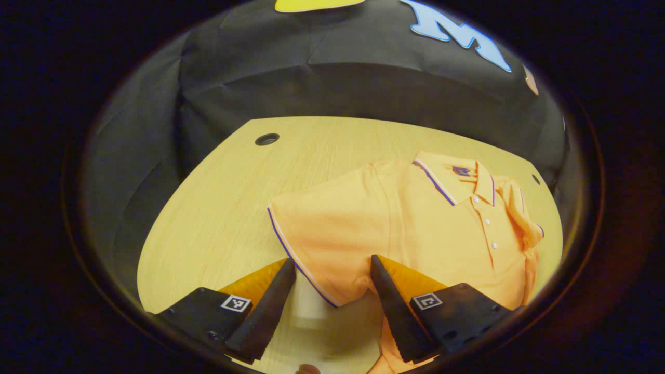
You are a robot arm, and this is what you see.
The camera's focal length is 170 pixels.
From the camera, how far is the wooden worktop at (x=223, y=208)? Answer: Roughly 20.7 cm
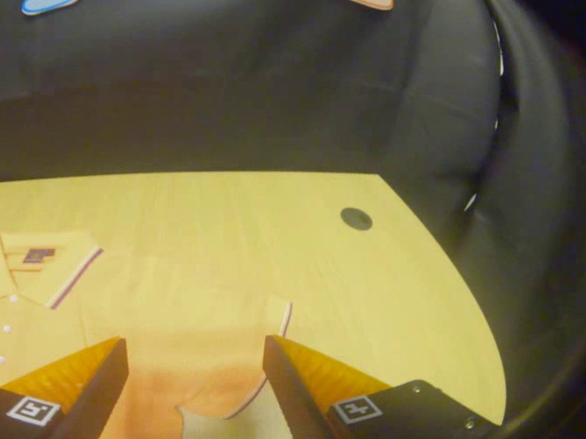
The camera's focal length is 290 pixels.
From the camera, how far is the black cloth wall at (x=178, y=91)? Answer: Roughly 37.0 cm
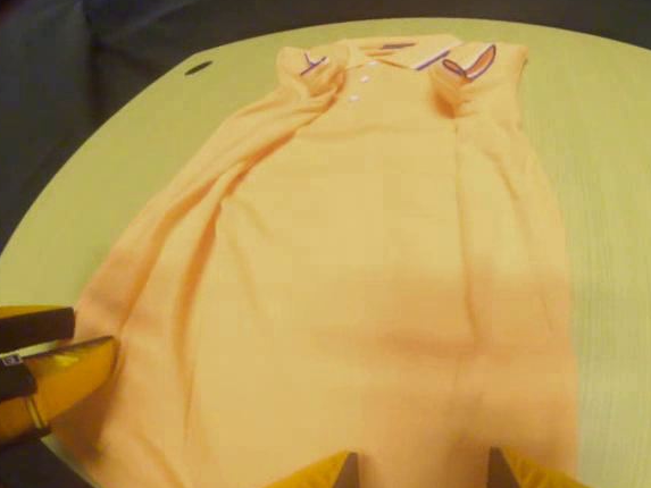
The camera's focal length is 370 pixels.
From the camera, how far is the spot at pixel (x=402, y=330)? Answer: Roughly 16.4 cm
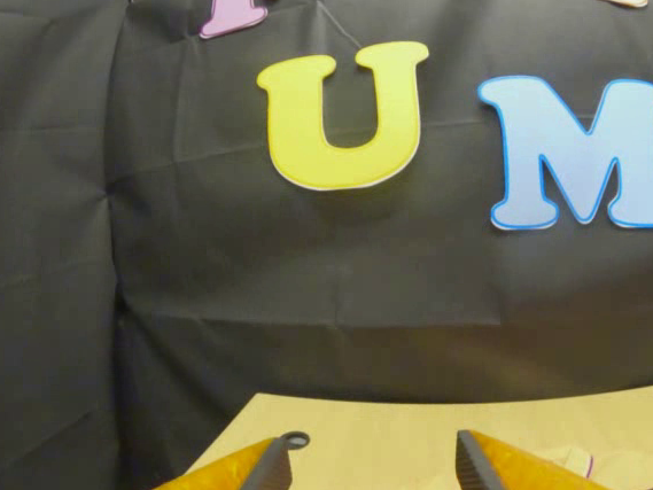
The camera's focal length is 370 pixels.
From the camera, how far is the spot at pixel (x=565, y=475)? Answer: Roughly 7.7 cm
